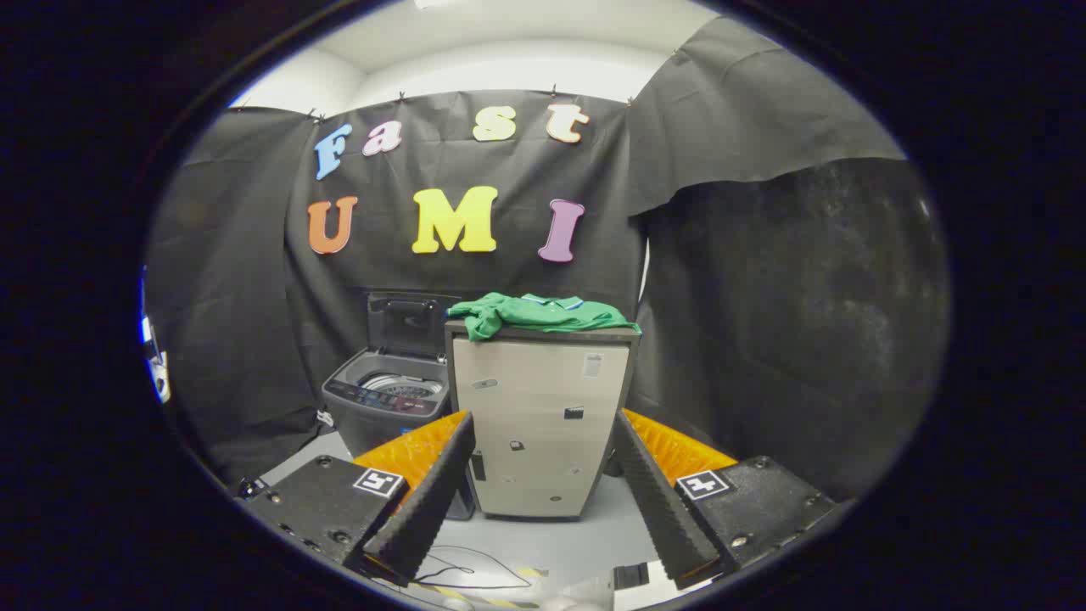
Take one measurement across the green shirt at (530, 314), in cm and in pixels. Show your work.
Real size: about 38.6 cm
Opposite edges: (450, 318), (619, 310)
Size in the image = sqrt((619 - 450)^2 + (318 - 310)^2) = 169 px
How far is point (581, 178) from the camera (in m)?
0.990
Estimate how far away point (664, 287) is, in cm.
90.3
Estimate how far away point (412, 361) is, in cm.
77.9
